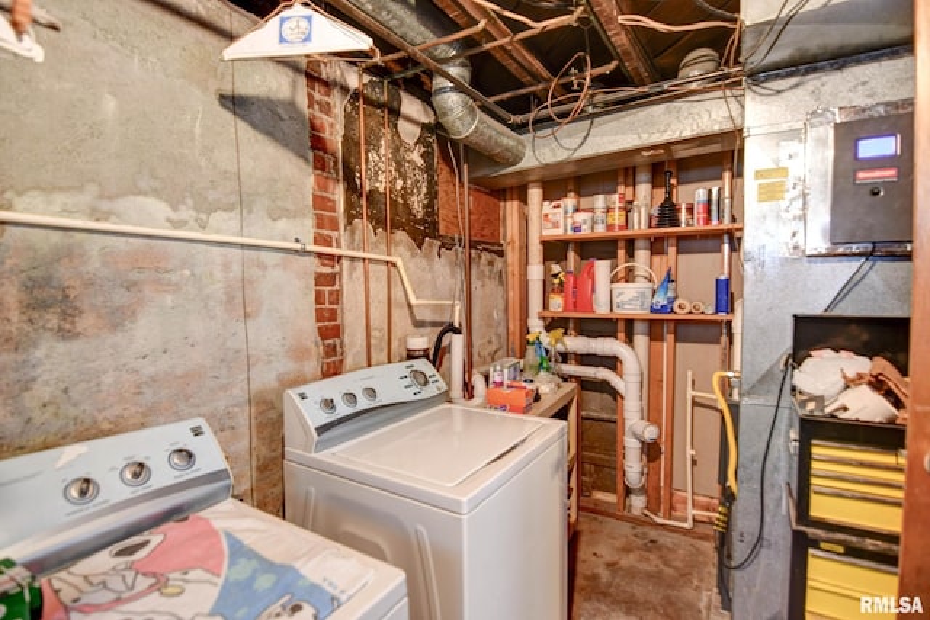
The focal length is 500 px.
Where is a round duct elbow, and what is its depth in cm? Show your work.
Position in the image: (474, 121)
Edges: (433, 76), (515, 163)
Apparent size = sqrt((515 - 433)^2 + (163 - 76)^2) = 120 px
Real size ≈ 42.2 cm
Depth = focal length * real size / apparent size = 500 * 42.2 / 120 = 175.8 cm
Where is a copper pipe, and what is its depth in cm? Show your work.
Position in the image: (365, 224)
Edges: (359, 67), (368, 363)
Apparent size = sqrt((368 - 359)^2 + (363 - 67)^2) = 296 px
Real size ≈ 101.1 cm
Depth = focal length * real size / apparent size = 500 * 101.1 / 296 = 170.8 cm
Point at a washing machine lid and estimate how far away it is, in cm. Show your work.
Position in the image: (439, 445)
Edges: (333, 455), (538, 427)
Apparent size = sqrt((538 - 333)^2 + (455 - 427)^2) = 207 px
Real size ≈ 55.1 cm
Depth = focal length * real size / apparent size = 500 * 55.1 / 207 = 133.1 cm
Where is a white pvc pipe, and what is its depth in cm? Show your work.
Position in the image: (629, 407)
Edges: (600, 339), (644, 507)
Apparent size = sqrt((644 - 600)^2 + (507 - 339)^2) = 174 px
Real size ≈ 80.1 cm
Depth = focal length * real size / apparent size = 500 * 80.1 / 174 = 230.2 cm
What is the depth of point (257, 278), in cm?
137.2
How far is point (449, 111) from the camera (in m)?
1.73
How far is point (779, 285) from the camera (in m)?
1.41
